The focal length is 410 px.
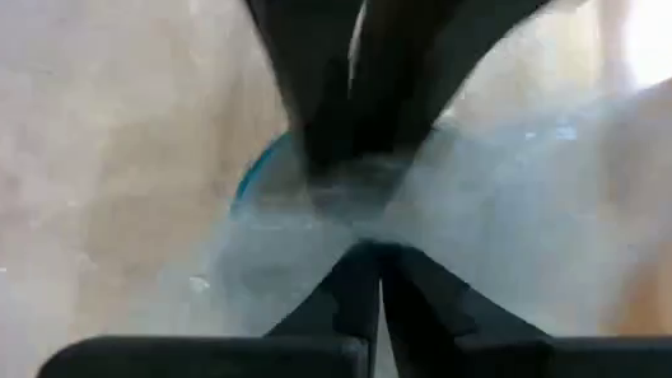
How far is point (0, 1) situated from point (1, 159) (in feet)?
0.261

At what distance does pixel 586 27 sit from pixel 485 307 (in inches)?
9.47

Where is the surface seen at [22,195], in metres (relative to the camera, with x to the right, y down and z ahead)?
(-0.144, 0.003, 0.194)

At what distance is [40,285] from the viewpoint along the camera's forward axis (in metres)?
0.188

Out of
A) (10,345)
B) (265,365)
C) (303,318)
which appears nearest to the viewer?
(265,365)

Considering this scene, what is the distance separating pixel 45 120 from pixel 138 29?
0.205 feet

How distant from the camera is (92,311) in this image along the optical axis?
19.0cm

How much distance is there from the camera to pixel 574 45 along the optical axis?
0.767 feet

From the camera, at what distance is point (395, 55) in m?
0.085

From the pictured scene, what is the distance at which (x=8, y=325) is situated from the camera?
184mm

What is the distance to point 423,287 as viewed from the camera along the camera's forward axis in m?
0.074

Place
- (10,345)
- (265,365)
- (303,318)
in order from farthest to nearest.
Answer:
(10,345)
(303,318)
(265,365)

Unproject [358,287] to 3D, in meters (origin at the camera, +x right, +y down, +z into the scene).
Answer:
(0.004, 0.018, 0.074)

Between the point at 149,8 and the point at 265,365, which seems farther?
the point at 149,8

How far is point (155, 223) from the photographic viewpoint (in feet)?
0.655

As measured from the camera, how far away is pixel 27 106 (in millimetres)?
201

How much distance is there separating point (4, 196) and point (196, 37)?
116mm

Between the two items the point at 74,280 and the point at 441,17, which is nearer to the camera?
the point at 441,17

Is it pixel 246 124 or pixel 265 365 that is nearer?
pixel 265 365

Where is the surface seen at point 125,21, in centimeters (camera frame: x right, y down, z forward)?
(-10.7, -8.5, 21.3)

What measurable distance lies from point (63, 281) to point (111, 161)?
0.193ft

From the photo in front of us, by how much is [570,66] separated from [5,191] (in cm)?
29.7

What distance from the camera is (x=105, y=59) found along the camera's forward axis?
0.685ft
